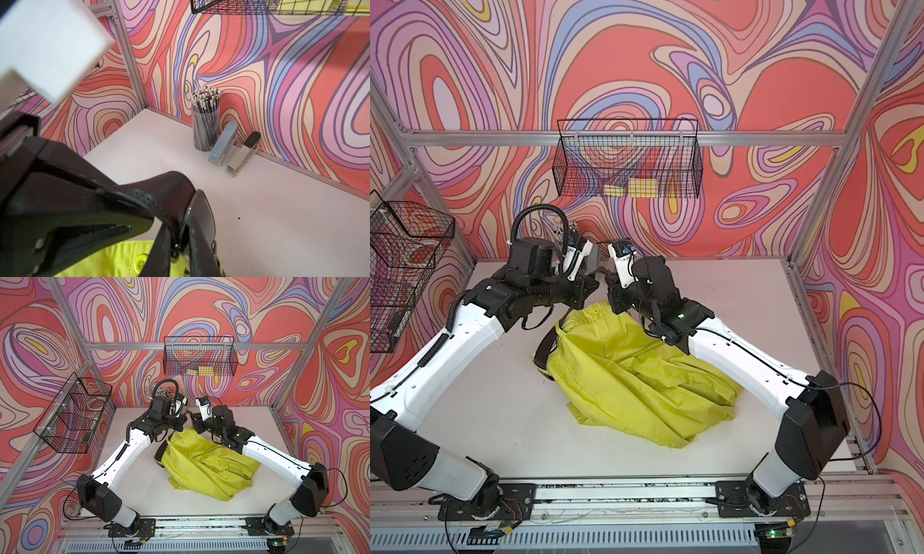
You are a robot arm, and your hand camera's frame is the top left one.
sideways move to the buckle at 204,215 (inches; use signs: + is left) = -0.6
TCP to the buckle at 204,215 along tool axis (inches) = 0.8
